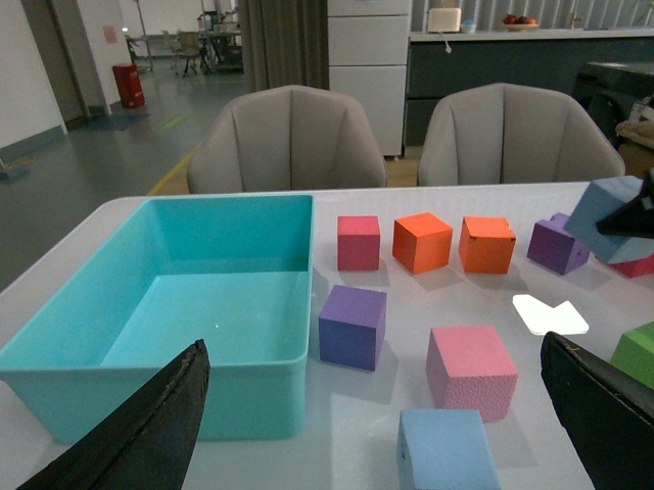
Work out how far pixel (500, 143) is from the camera's viewpoint. A rough figure will do. Answer in a sentence. The camera's distance to pixel (500, 143) comes out to 1.01 m.
Work out how far pixel (29, 343) is from the camera's viewpoint. A rough figure will do. Answer in a sentence. The camera's distance to pixel (29, 343) comes out to 0.34 m.
Work out how far pixel (355, 103) is from the camera's viewpoint. A rough figure will do. Answer in a sentence. The camera's distance to pixel (355, 103) comes out to 1.00 m.
